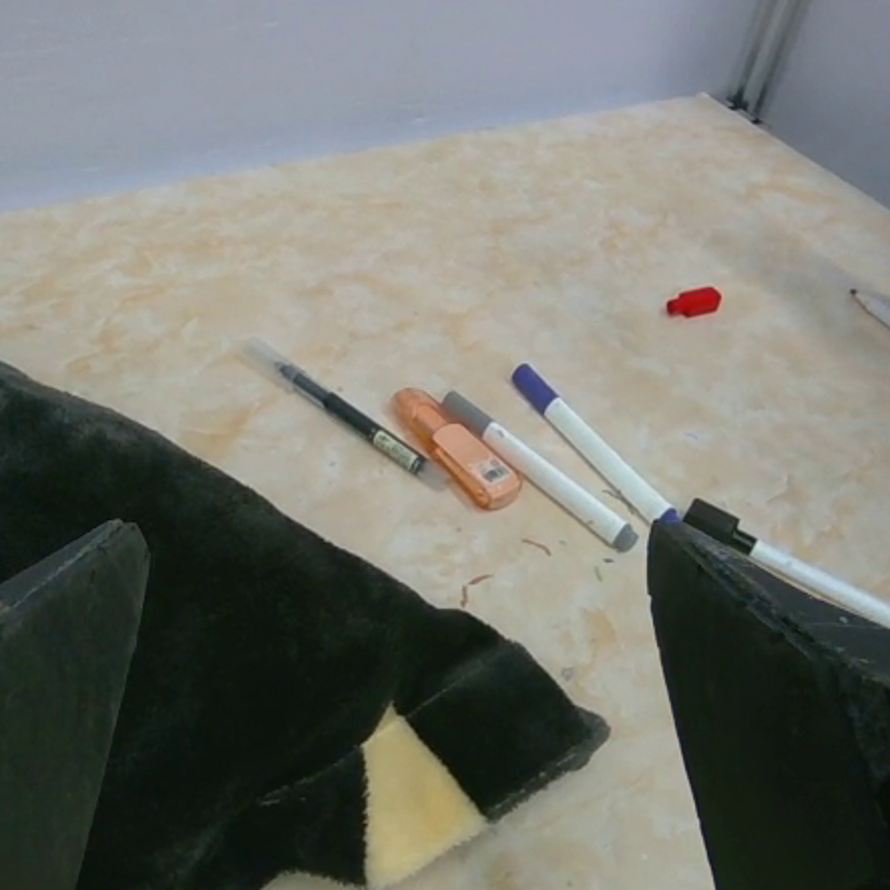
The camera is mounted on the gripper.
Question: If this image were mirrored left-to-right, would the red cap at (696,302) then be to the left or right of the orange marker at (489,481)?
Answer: left

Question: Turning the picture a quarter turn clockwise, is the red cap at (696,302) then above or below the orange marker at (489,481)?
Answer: below

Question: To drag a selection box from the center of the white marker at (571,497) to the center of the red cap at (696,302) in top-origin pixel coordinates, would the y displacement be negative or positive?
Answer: negative

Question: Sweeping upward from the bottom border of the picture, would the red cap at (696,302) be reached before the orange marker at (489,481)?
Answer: no

